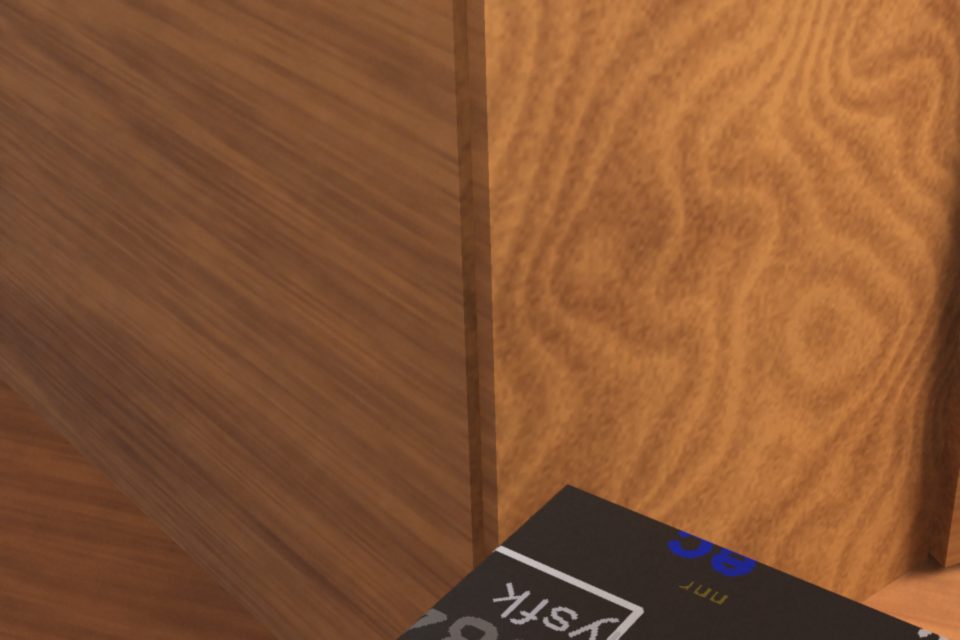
Looking at this photo, what's the depth of the spot at pixel 324,269?
Answer: 41.1 centimeters
Looking at this photo, what's the depth of the spot at pixel 27,36?
Answer: 50.6 centimeters
Looking at this photo, what's the depth of the spot at pixel 761,426?
Answer: 45.0 centimeters
Looking at this photo, what's the depth of the spot at pixel 361,613?
Answer: 46.4 centimeters
